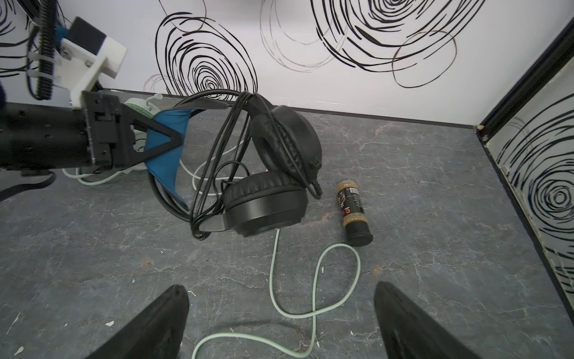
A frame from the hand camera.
> If I wanted my jaws lined up with the bottle, how far would I slide sideways? A rough figure will do.
12 centimetres right
> Is the black headset at a distance of less than 26 centimetres from the tips of the gripper fingers?
yes
> how far is the bottle in front of gripper along the direction its pointing
A rough figure will do.
21 centimetres
